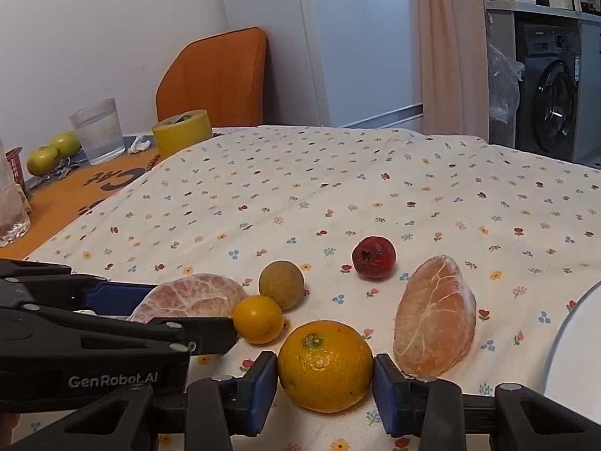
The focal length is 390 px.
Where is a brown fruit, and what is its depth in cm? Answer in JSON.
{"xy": [282, 285], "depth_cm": 20.7}
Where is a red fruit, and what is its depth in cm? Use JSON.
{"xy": [374, 257], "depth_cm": 21.7}
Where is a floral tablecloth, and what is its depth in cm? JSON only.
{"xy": [368, 194], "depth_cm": 30.6}
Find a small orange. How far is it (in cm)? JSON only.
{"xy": [258, 319], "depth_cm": 18.9}
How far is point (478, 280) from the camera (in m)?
0.21
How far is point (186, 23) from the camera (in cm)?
105.4
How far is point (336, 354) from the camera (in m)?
0.13
